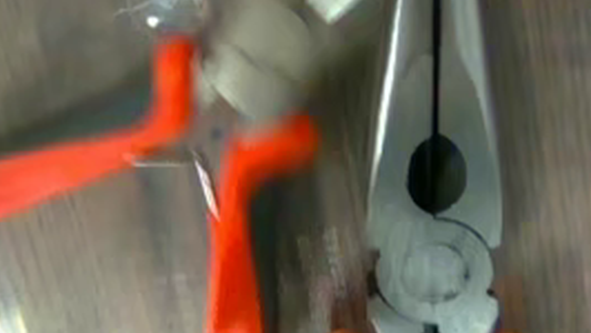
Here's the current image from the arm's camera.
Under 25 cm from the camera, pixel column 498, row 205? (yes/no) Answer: Yes
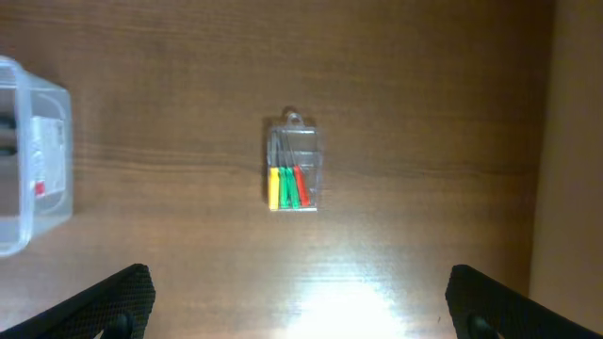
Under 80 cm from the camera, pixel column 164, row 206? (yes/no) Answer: Yes
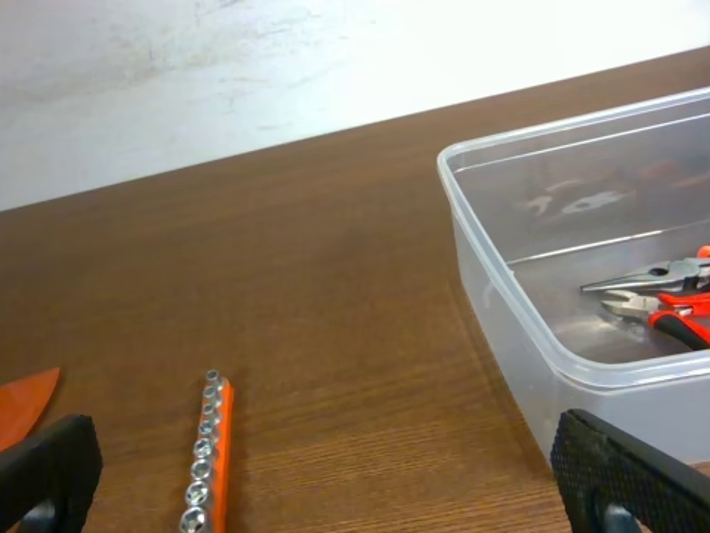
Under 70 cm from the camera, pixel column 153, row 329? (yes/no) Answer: Yes
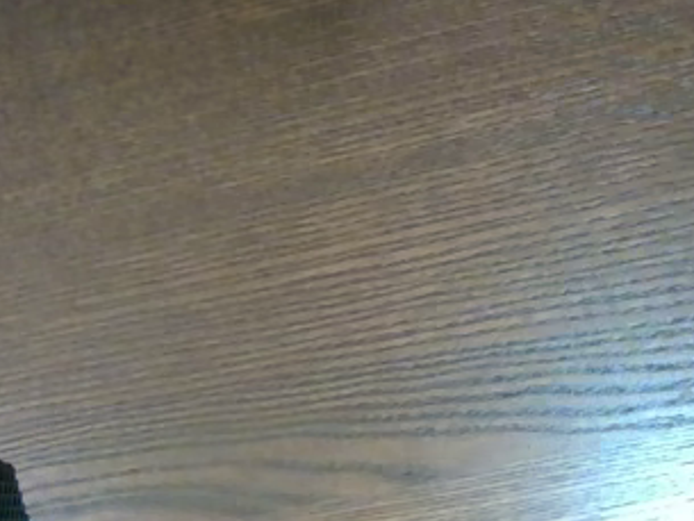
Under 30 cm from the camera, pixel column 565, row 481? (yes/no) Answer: Yes
